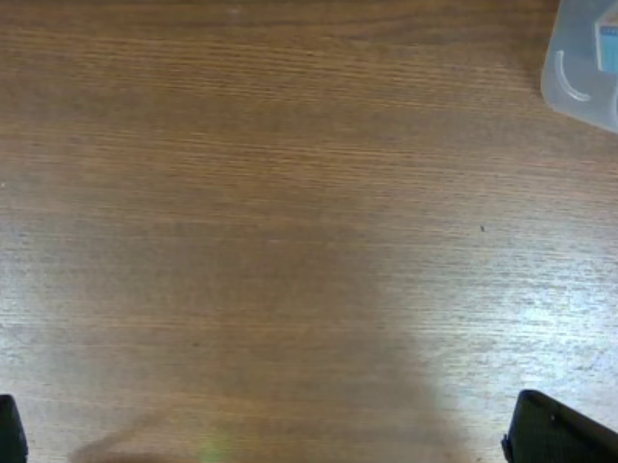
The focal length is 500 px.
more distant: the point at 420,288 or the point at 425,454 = the point at 425,454
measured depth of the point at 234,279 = 29.4 cm
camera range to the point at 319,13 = 24.6 cm
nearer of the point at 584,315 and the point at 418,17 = the point at 418,17
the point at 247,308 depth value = 30.1 cm
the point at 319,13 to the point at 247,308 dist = 16.8 cm
